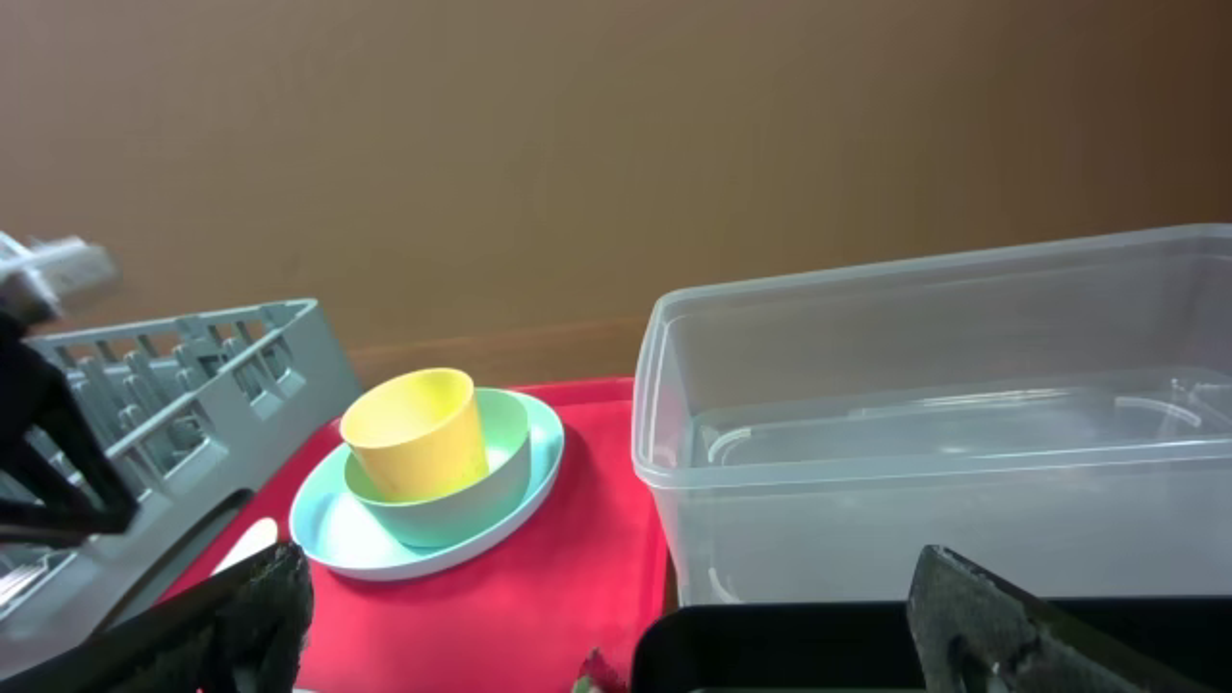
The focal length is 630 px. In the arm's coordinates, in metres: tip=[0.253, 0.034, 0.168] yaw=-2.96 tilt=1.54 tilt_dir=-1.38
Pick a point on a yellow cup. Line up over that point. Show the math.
Yellow cup: at (412, 434)
Where the gripper would land: below the image
Offset right in the image ≈ -0.134 m
Offset up in the image ≈ 0.220 m
Image right, in the arm's axes = (cos(yaw), sin(yaw)) = (cos(-2.96), sin(-2.96)) = (-0.984, -0.181)
Image up, in the arm's axes = (-sin(yaw), cos(yaw)) = (0.181, -0.984)
Move = offset right * image right + offset up * image up = -0.134 * (-0.984, -0.181) + 0.220 * (0.181, -0.984) = (0.172, -0.192) m
New position = tip + move = (0.253, 0.034) + (0.172, -0.192) = (0.425, -0.158) m
Length of the move = sqrt(0.172^2 + (-0.192)^2) = 0.258 m
Lined up before moving (within 0.02 m)? 0.258 >= 0.02, so no
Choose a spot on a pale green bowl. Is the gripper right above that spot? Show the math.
Pale green bowl: at (443, 520)
Where the gripper would land: below the image
Offset right in the image ≈ -0.124 m
Offset up in the image ≈ 0.196 m
Image right, in the arm's axes = (cos(yaw), sin(yaw)) = (cos(-2.96), sin(-2.96)) = (-0.984, -0.181)
Image up, in the arm's axes = (-sin(yaw), cos(yaw)) = (0.181, -0.984)
Move = offset right * image right + offset up * image up = -0.124 * (-0.984, -0.181) + 0.196 * (0.181, -0.984) = (0.157, -0.170) m
New position = tip + move = (0.253, 0.034) + (0.157, -0.170) = (0.410, -0.136) m
Length of the move = sqrt(0.157^2 + (-0.170)^2) = 0.231 m
Lined up (within 0.02 m)? 0.231 >= 0.02, so no
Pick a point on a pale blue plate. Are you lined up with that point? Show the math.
Pale blue plate: at (343, 539)
Where the gripper would land: below the image
Offset right in the image ≈ -0.204 m
Offset up in the image ≈ 0.223 m
Image right, in the arm's axes = (cos(yaw), sin(yaw)) = (cos(-2.96), sin(-2.96)) = (-0.984, -0.181)
Image up, in the arm's axes = (-sin(yaw), cos(yaw)) = (0.181, -0.984)
Move = offset right * image right + offset up * image up = -0.204 * (-0.984, -0.181) + 0.223 * (0.181, -0.984) = (0.241, -0.183) m
New position = tip + move = (0.253, 0.034) + (0.241, -0.183) = (0.494, -0.149) m
Length of the move = sqrt(0.241^2 + (-0.183)^2) = 0.303 m
Lined up (within 0.02 m)? 0.303 >= 0.02, so no
